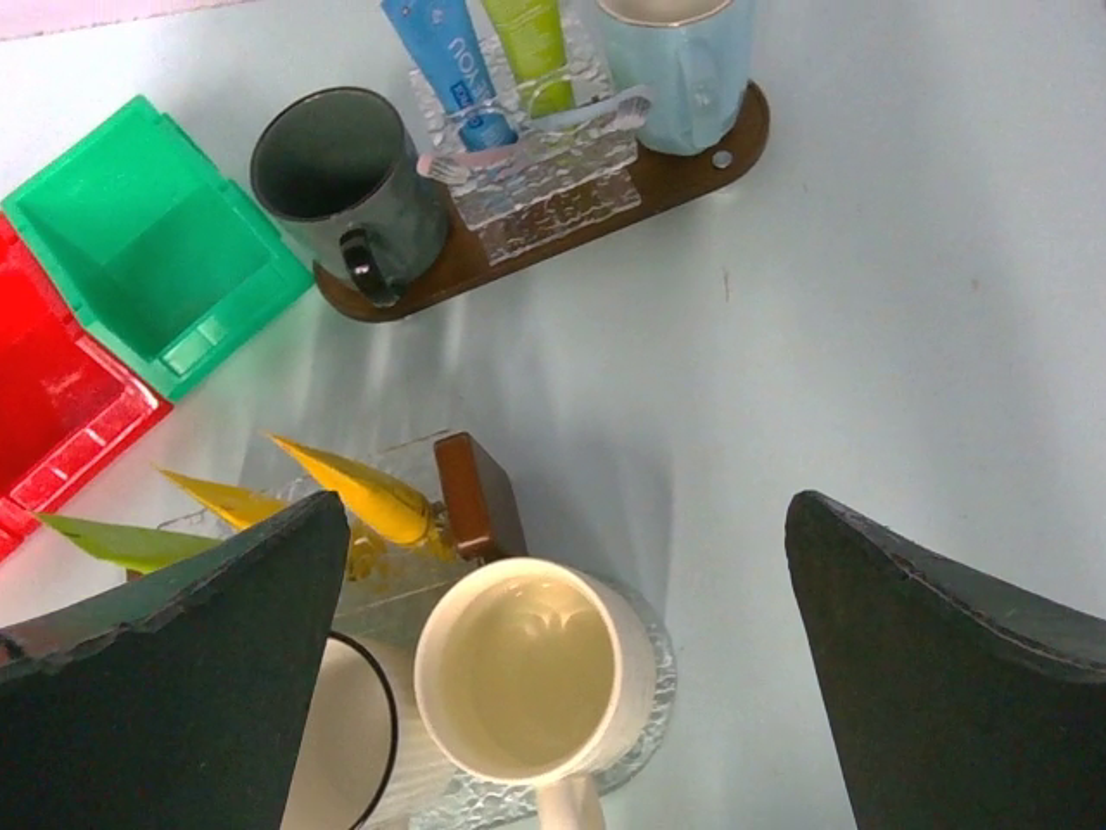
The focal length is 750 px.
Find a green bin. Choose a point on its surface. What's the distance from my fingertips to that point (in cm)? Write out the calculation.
Where the fingertips would meet: at (563, 503), depth ≈ 14.9 cm
Green bin: at (170, 263), depth ≈ 54.1 cm
Ahead = object depth - fingertip depth = 54.1 - 14.9 = 39.2 cm
Right of the fingertips ≈ -28.9 cm
Down from the fingertips ≈ -13.0 cm
Straight-line distance = √(ahead² + right² + down²) = √(39.2² + (-28.9)² + (-13.0)²) = 50.4 cm
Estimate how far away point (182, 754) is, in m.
0.086
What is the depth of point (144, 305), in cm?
53.3
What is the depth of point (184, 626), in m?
0.086
